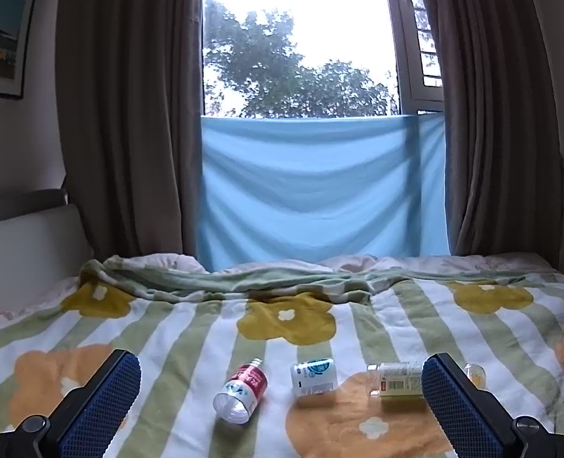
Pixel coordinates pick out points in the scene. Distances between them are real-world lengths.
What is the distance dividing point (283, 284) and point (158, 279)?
0.36 meters

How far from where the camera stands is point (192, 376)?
58.7 centimetres

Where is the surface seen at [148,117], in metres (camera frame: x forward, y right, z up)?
(1.079, -0.468, 0.404)

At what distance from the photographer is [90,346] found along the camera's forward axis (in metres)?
0.59

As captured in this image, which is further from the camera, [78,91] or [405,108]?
[405,108]

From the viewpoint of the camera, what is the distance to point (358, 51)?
4.217 ft

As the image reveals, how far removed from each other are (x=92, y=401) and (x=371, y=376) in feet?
1.93

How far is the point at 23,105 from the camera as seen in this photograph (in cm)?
92.4

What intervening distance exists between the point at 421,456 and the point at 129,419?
0.47m

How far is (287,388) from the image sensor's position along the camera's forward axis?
552mm

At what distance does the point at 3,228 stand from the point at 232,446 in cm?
91.0

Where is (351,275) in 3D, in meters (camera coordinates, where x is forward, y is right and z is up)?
(0.958, 0.204, -0.133)

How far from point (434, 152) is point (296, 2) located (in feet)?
2.93

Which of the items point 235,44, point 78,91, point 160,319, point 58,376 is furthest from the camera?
point 235,44

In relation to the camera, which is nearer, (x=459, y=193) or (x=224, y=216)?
(x=459, y=193)

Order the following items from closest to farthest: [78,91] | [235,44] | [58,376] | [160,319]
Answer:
1. [58,376]
2. [160,319]
3. [78,91]
4. [235,44]

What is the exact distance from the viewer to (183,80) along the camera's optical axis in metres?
1.11

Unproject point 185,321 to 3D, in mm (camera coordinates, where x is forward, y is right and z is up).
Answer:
(787, -242, -227)

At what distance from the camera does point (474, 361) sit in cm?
56.1

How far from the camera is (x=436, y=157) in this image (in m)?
1.31

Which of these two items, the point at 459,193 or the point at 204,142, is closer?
the point at 459,193

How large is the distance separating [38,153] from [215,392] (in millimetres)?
1152

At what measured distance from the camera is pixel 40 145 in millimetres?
1050
